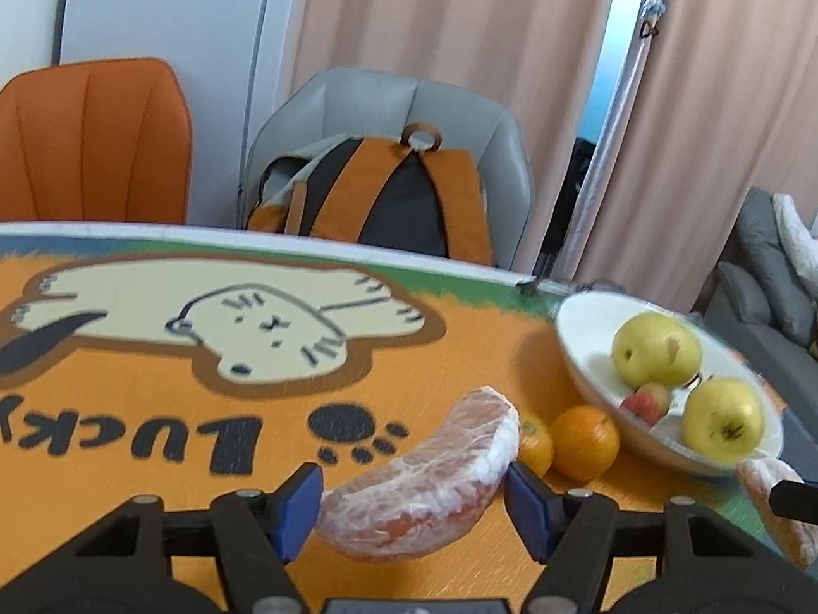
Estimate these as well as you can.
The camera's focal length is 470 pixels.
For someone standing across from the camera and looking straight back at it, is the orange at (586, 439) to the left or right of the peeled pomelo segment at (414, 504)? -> Left.
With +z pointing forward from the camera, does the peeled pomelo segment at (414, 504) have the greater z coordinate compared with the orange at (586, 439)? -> No.
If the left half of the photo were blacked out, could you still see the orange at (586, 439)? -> Yes.
